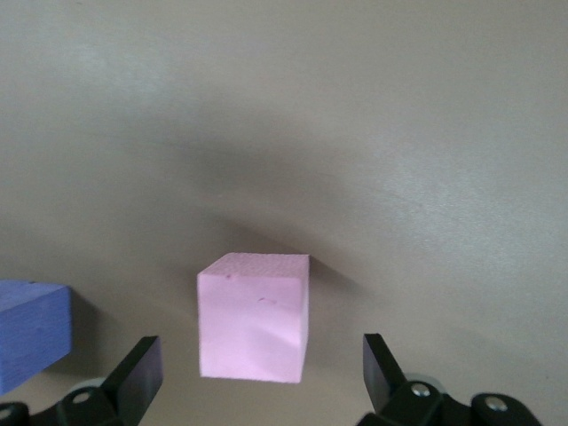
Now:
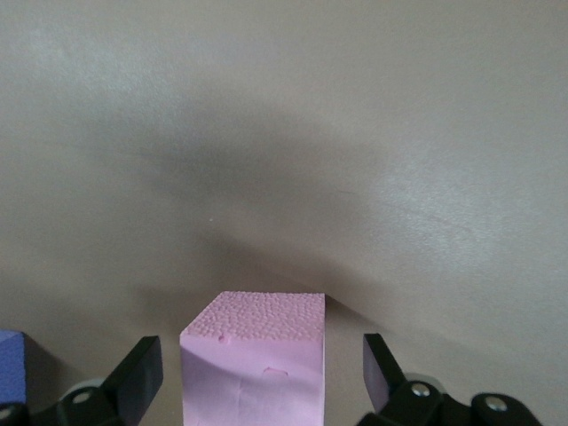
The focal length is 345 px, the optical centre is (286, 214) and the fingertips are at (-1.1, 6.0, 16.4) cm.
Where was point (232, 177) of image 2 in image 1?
[238, 163]
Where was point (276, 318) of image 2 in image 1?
[269, 266]
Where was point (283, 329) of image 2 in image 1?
[274, 272]
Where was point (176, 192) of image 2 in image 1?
[193, 174]
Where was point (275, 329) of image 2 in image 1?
[268, 272]
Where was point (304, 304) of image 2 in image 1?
[292, 260]
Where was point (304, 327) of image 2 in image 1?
[290, 271]
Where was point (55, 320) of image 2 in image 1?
[94, 276]
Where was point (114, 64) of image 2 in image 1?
[145, 72]
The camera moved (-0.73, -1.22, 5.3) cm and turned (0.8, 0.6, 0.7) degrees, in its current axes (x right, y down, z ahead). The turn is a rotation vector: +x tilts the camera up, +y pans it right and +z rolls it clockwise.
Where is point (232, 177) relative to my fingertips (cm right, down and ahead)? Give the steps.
Match in image 1: (238, 163)
Lens distortion: small
With the camera's turn undone = (238, 163) rotated by (-0.8, -0.6, -0.7) degrees = (234, 168)
Parallax in y = 168 - 177 = -9 px, too small to triangulate
Depth by eye ≈ 19.3 cm
Right of the camera = (x - centre x) × depth / focal length = (232 - 286) × 19.3 / 345 = -3.0 cm
Down from the camera = (y - centre y) × depth / focal length = (177 - 214) × 19.3 / 345 = -2.1 cm
From the fingertips = (right, down, depth) - fingertips = (-3.0, -2.1, 19.3) - (-1.1, 6.0, 16.4) = (-1.9, -8.1, 2.9) cm
If I closed now, would that point be between the fingertips? no
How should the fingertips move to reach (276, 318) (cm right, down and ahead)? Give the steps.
Match in image 1: (269, 266)
Lens distortion: small
With the camera's turn undone = (269, 266) rotated by (-0.8, -0.6, -0.7) degrees = (266, 271)
Parallax in y = 271 - 318 = -47 px
Pixels from centre = 271 - 214 = 57 px
Depth = (focal length × move down - pixels from centre × move ahead) / parallax = (345 × (-1.22) - 57 × 5.3) / (-47) = (-420.9 - 302.1) / (-47) = -723 / (-47) = 15.4 cm
Right of the camera = (x - centre x) × depth / focal length = (276 - 286) × 15.4 / 345 = -0.4 cm
Down from the camera = (y - centre y) × depth / focal length = (318 - 214) × 15.4 / 345 = 4.6 cm
From the fingertips = (right, down, depth) - fingertips = (-0.4, 4.6, 15.4) - (-1.1, 6.0, 16.4) = (0.7, -1.4, -1.0) cm
If I closed now, would that point be between the fingertips? maybe
